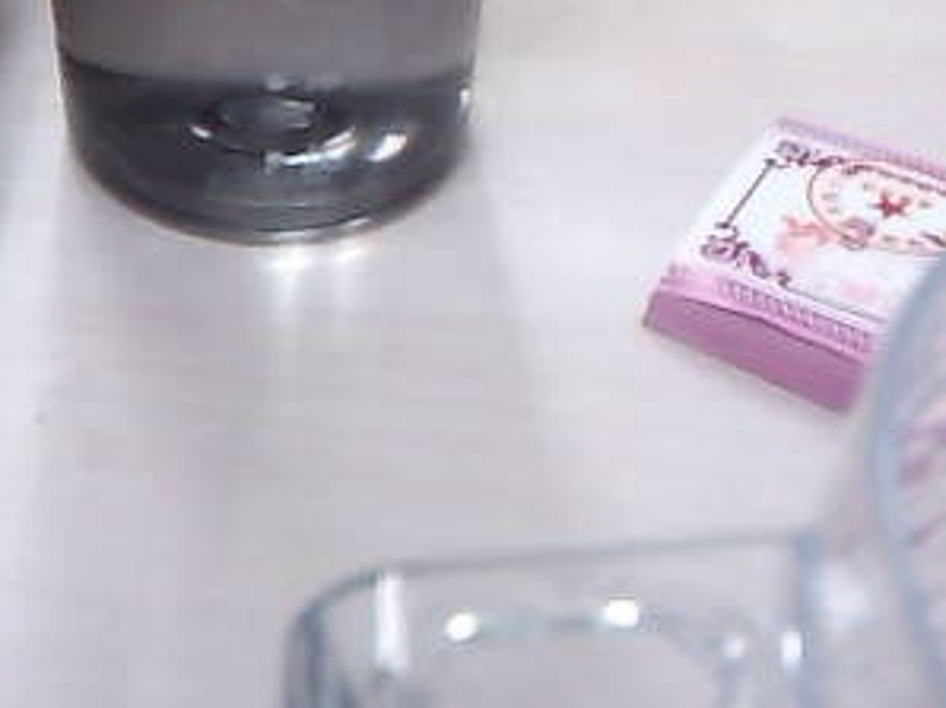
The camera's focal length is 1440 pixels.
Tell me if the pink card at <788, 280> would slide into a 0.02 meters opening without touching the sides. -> no
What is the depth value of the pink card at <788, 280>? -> Estimated at 22.1 centimeters.
